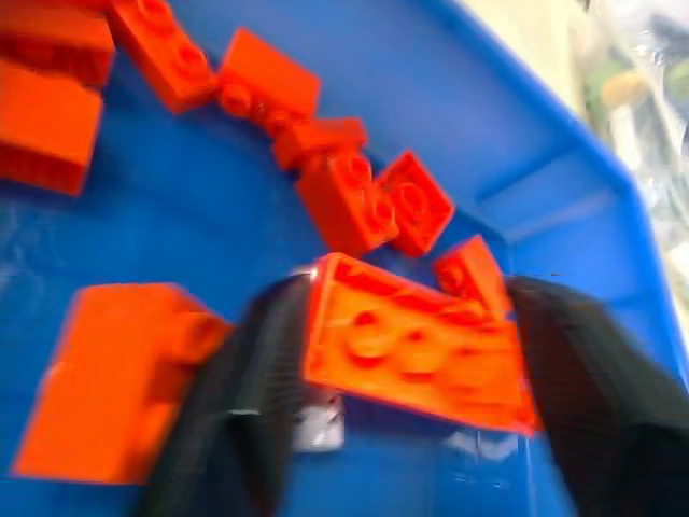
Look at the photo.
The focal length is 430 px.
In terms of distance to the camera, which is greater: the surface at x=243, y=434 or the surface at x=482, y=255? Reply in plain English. The surface at x=482, y=255 lies farther out.
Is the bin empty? No, there are toy bricks in it.
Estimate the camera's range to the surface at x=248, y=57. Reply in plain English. The surface at x=248, y=57 sits about 139 millimeters away.
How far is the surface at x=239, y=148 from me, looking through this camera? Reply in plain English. The camera is 147 millimeters from the surface at x=239, y=148.
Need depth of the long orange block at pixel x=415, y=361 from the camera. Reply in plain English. Looks like 116 millimeters.
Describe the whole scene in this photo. A blue plastic bin holds a scattering of red-orange toy building bricks. Two dark, blurry gripper fingers reach in from the bottom, with one brick lying between them with its hollow underside showing. Outside the bin at the upper right is something in clear, shiny plastic.
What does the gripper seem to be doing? Picking up a toy brick
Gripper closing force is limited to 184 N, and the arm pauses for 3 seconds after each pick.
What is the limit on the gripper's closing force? 184 N
